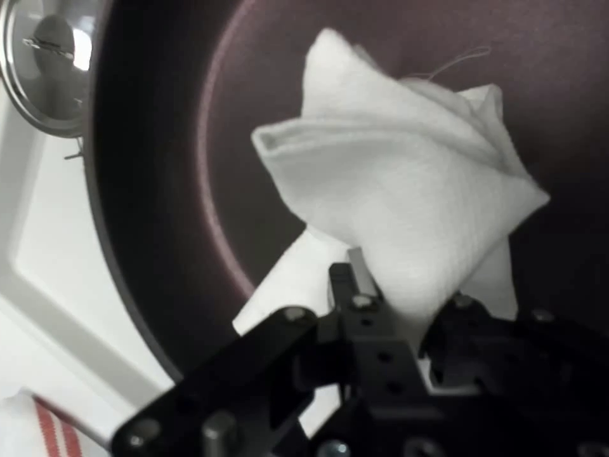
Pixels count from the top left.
<question>From this vantage point, how far off is the spot at (x=510, y=238)?</question>
<answer>The spot at (x=510, y=238) sits about 22.0 cm away.</answer>
<question>depth of the spot at (x=337, y=193)</question>
<answer>I'd estimate 15.4 cm.</answer>
<question>What is the Euclidean distance between the spot at (x=58, y=83) and the spot at (x=510, y=238)?</question>
<answer>It comes to 26.1 cm.</answer>
<question>How far off is the spot at (x=35, y=387) from the spot at (x=37, y=397)?</question>
<answer>Somewhere around 0.9 cm.</answer>
<question>Let me know the depth of the spot at (x=37, y=397).</question>
<answer>Around 40.5 cm.</answer>
<question>Now find how far the spot at (x=245, y=212) is from the spot at (x=378, y=287).</question>
<answer>~15.2 cm</answer>
<question>The spot at (x=245, y=212) and the spot at (x=35, y=387): which one is nearer to the camera?</question>
<answer>Going with the spot at (x=245, y=212).</answer>
<question>How far back from the lens is the spot at (x=378, y=287)?</question>
<answer>I'd estimate 13.8 cm.</answer>
